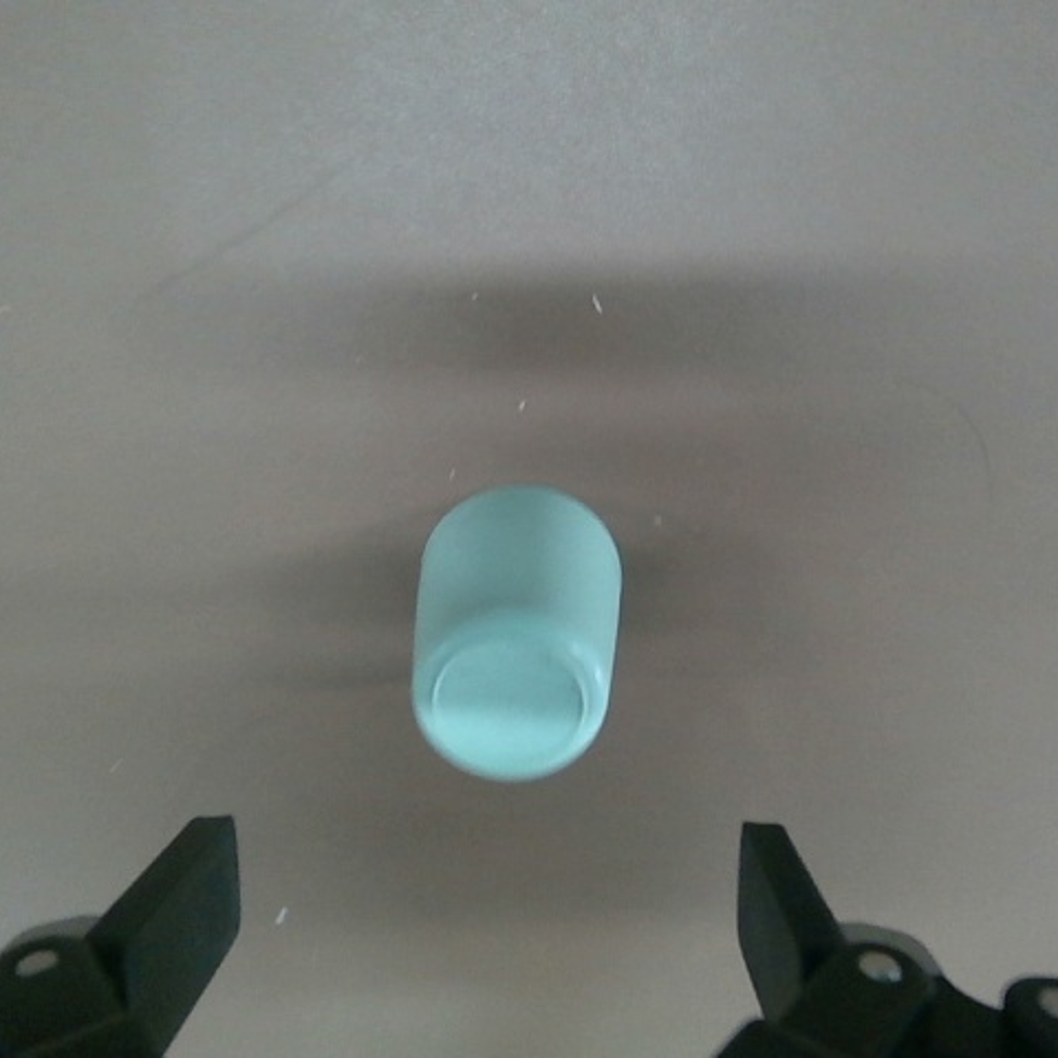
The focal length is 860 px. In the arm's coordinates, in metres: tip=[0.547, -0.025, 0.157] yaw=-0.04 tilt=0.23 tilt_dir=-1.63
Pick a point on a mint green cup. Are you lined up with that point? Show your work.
Mint green cup: at (516, 633)
Where the gripper would land: (512, 659)
Gap right in the picture: about 0.002 m
Gap up in the picture: about 0.007 m
Picture right, in the arm's axes = (cos(yaw), sin(yaw)) = (cos(-0.04), sin(-0.04)) = (0.999, -0.040)
Picture up, in the arm's axes = (-sin(yaw), cos(yaw)) = (0.040, 0.999)
Move = gap right * picture right + gap up * picture up = 0.002 * (0.999, -0.040) + 0.007 * (0.040, 0.999) = (0.002, 0.007) m
Target = tip + move = (0.547, -0.025) + (0.002, 0.007) = (0.549, -0.018) m
Length of the move = sqrt(0.002^2 + 0.007^2) = 0.007 m
Lined up (within 0.02 m)? 0.007 < 0.02, so yes
